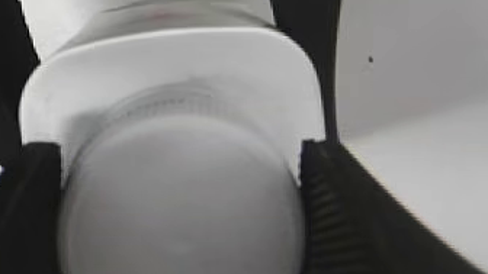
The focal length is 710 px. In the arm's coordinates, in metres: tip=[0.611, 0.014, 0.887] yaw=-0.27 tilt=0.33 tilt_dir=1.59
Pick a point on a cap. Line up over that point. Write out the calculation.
Cap: at (180, 239)
Spot straight below the gripper: (183, 197)
Gap right in the picture ~ 0.002 m
Gap up in the picture ~ 0.001 m
Picture right, in the arm's axes = (cos(yaw), sin(yaw)) = (cos(-0.27), sin(-0.27)) = (0.964, -0.267)
Picture up, in the arm's axes = (-sin(yaw), cos(yaw)) = (0.267, 0.964)
Move = gap right * picture right + gap up * picture up = 0.002 * (0.964, -0.267) + 0.001 * (0.267, 0.964) = (0.002, 0.000) m
New position = tip + move = (0.611, 0.014) + (0.002, 0.000) = (0.613, 0.014) m
Distance to move = sqrt(0.002**2 + 0.000**2) = 0.002 m
Lined up before the move (within 0.02 m)? 0.002 < 0.02, so yes
